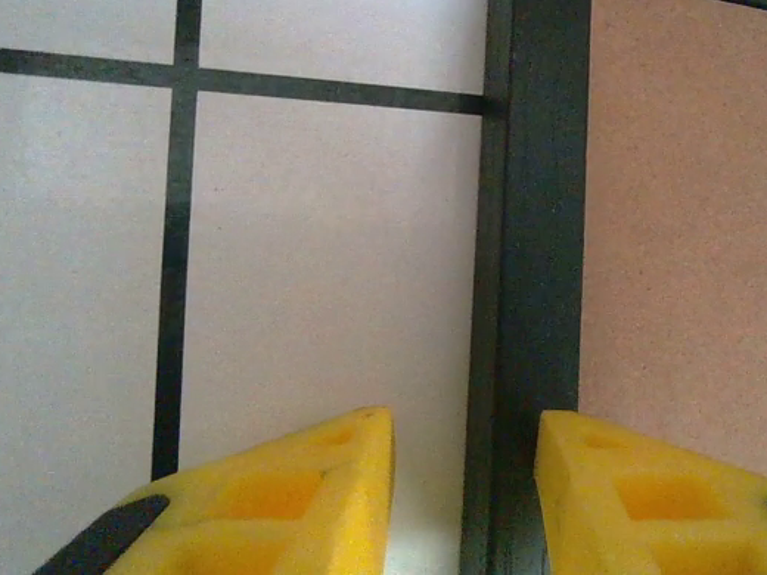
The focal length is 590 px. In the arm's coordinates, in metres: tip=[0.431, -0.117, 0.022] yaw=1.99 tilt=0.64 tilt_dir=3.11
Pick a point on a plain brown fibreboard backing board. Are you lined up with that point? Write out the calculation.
Plain brown fibreboard backing board: at (758, 272)
Spot straight below the gripper: (444, 419)
Offset right in the picture ≈ 0.070 m
Offset up in the picture ≈ 0.027 m
Picture right, in the arm's axes = (cos(yaw), sin(yaw)) = (cos(1.99), sin(1.99)) = (-0.407, 0.913)
Picture up, in the arm's axes = (-sin(yaw), cos(yaw)) = (-0.913, -0.407)
Move = offset right × picture right + offset up × picture up = 0.070 × (-0.407, 0.913) + 0.027 × (-0.913, -0.407) = (-0.053, 0.053) m
Goal = tip + move = (0.431, -0.117) + (-0.053, 0.053) = (0.378, -0.064) m
Length of the move = √((-0.053)² + 0.053²) = 0.075 m
Lined up (within 0.02 m)? 0.075 ≥ 0.02, so no
